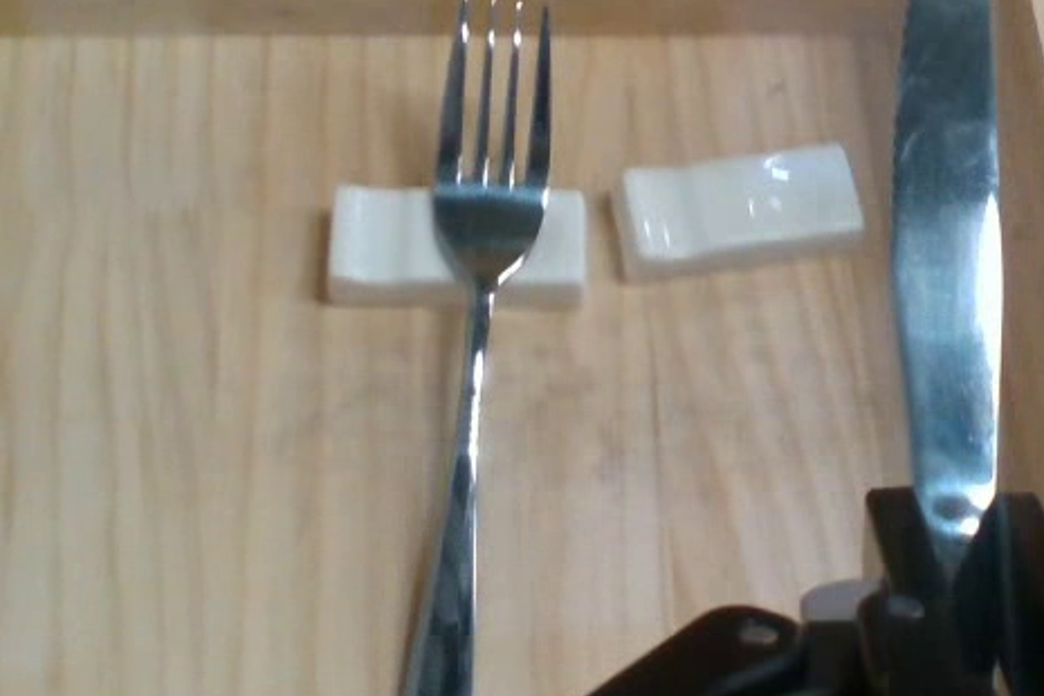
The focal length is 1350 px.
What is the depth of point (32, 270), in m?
0.390
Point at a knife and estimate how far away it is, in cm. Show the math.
Pixel: (946, 124)
Edges: (894, 207), (997, 207)
Span in pixels = 997 - 894 = 103 px
True span ≈ 1.3 cm
Depth = focal length * true span / span in pixels = 1350 * 1.3 / 103 = 17.0 cm
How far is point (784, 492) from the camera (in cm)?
39.8
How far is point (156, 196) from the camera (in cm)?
40.5
